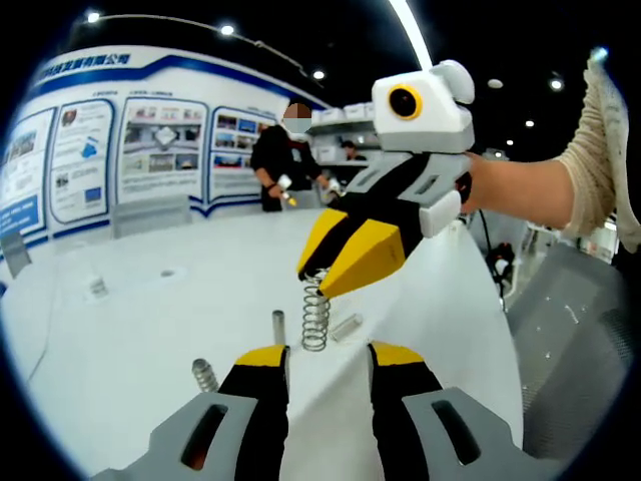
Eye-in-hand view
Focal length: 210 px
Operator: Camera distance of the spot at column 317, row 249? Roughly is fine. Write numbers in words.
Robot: one hundred twenty-two millimetres
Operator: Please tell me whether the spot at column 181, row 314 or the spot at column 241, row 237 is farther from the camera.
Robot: the spot at column 241, row 237
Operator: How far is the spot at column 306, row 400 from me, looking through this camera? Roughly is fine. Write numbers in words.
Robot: one hundred forty-nine millimetres
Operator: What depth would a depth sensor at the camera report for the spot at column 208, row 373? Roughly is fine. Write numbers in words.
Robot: one hundred twelve millimetres
